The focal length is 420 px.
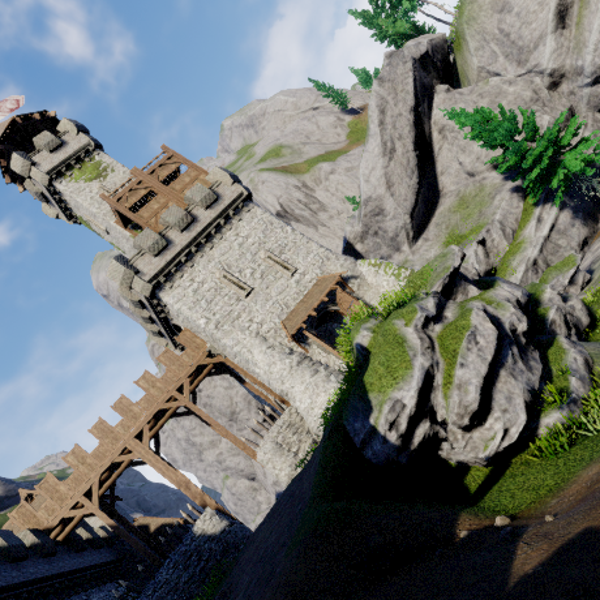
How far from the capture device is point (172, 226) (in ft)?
96.2

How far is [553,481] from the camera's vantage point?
28.8 feet

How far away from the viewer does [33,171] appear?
3554cm

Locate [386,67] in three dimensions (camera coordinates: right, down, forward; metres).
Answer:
(7.01, -18.63, 35.21)

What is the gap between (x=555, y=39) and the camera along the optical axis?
1208 inches

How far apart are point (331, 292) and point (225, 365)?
384 inches

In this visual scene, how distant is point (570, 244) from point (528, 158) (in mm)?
6404

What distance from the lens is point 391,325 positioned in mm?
12762

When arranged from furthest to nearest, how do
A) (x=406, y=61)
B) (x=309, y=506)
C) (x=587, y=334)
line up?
(x=406, y=61)
(x=587, y=334)
(x=309, y=506)

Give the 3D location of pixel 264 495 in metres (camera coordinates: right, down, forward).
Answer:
(-5.87, 31.78, 65.54)

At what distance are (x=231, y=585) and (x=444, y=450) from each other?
10143mm

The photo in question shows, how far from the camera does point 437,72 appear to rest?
3748 centimetres

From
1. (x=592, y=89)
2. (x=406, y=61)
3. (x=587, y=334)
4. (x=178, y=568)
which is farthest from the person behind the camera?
(x=406, y=61)

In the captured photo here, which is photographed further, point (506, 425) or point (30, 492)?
point (30, 492)

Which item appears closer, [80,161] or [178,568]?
[178,568]

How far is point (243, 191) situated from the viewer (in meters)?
31.4

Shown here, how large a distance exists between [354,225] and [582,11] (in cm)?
2123

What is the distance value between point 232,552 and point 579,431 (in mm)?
19834

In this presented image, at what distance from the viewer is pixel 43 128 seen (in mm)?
39302

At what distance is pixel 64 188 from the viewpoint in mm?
35328

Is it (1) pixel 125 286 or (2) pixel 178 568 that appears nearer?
(2) pixel 178 568

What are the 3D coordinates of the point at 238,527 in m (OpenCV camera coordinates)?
(-3.62, 13.26, 23.33)

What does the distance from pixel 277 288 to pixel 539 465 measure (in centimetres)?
2040
